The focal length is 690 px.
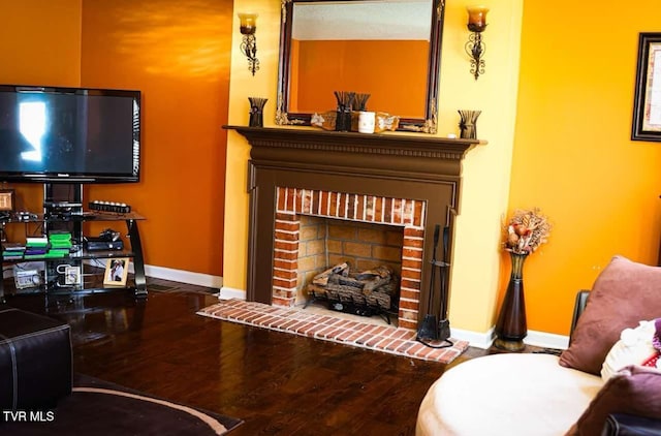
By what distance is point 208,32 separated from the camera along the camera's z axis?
5.21 meters

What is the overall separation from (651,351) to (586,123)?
2189 mm

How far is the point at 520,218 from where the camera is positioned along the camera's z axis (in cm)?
412

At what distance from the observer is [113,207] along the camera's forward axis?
5.08m

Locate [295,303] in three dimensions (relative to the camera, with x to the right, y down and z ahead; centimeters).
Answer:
(-24, 60, 482)

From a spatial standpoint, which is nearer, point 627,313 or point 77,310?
point 627,313

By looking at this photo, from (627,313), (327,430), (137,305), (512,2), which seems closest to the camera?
(627,313)

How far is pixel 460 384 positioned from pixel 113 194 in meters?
4.24

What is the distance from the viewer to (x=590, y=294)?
8.67ft

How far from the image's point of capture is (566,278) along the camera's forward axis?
13.7 feet

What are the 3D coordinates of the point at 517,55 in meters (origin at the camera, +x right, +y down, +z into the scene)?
(1.13, -0.98, 4.14)

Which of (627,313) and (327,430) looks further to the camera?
(327,430)

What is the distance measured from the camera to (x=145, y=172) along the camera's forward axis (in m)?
5.60

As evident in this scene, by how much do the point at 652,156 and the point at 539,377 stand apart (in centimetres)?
212

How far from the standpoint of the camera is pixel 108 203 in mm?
5133

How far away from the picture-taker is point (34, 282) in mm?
4949

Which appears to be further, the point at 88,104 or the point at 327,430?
the point at 88,104

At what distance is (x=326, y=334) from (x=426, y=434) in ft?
7.02

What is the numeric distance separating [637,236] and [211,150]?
10.1ft

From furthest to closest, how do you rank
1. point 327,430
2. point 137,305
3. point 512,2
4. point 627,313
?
point 137,305
point 512,2
point 327,430
point 627,313

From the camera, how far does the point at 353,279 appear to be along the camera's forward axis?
4.67m

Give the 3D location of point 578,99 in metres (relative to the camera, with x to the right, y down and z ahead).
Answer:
(1.47, -0.70, 4.05)

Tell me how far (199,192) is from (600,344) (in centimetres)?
364
